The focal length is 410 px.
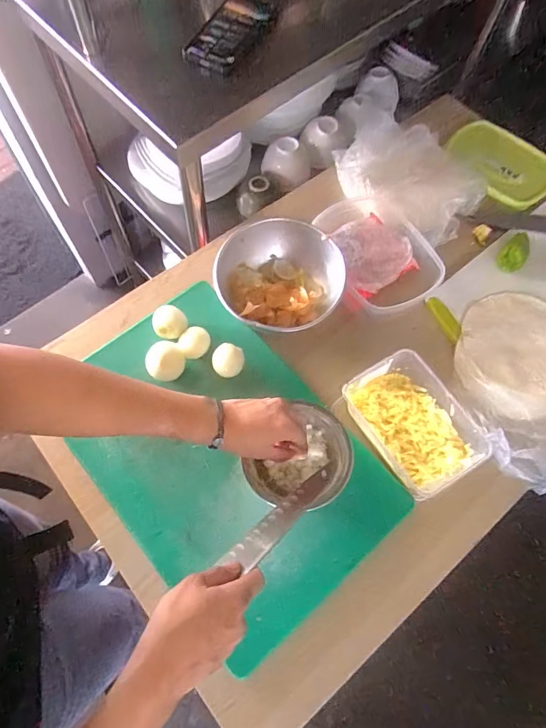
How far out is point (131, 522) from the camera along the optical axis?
0.491 metres

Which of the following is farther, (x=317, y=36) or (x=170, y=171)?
(x=317, y=36)

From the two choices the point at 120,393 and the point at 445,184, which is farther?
the point at 445,184

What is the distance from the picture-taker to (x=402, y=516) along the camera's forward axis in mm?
513

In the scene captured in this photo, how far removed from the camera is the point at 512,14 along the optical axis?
143.2 cm

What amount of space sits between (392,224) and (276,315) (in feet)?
0.912

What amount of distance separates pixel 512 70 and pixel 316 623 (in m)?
1.868

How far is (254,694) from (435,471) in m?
0.345

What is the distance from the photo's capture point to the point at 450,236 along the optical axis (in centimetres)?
73.0

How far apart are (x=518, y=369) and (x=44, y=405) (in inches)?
24.78

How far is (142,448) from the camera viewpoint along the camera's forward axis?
52.7 cm

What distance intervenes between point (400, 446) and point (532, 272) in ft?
1.250

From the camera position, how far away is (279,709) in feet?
1.468

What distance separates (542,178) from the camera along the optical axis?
81.3 centimetres

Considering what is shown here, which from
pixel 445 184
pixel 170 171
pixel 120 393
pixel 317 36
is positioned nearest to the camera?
pixel 120 393

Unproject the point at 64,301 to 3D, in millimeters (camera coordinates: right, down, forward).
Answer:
(-794, -232, 1560)

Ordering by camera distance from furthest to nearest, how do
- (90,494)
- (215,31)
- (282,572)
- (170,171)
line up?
1. (170,171)
2. (215,31)
3. (90,494)
4. (282,572)

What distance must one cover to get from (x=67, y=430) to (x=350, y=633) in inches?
15.81

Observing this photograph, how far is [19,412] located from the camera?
0.343m

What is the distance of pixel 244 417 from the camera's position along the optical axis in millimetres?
436

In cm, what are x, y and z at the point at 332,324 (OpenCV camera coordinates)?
(8.9, -5.9, 64.4)

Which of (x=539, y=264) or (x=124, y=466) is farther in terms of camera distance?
(x=539, y=264)

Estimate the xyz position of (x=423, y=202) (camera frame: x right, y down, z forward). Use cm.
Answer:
(25.5, -27.2, 73.4)
